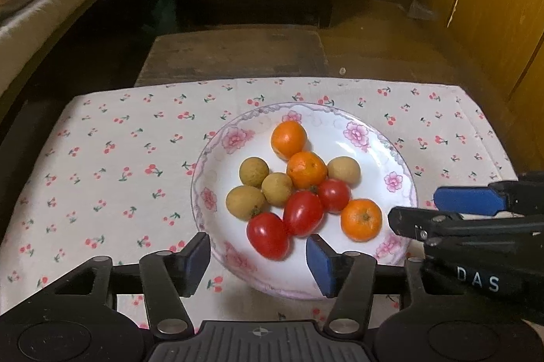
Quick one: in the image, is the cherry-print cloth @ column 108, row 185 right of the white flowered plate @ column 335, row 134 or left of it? Left
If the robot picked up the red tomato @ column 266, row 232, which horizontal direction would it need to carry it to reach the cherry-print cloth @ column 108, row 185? Left
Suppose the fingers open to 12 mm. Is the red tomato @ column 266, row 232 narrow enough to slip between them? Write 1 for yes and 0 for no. 0
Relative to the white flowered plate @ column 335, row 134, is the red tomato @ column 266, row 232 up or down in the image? Down
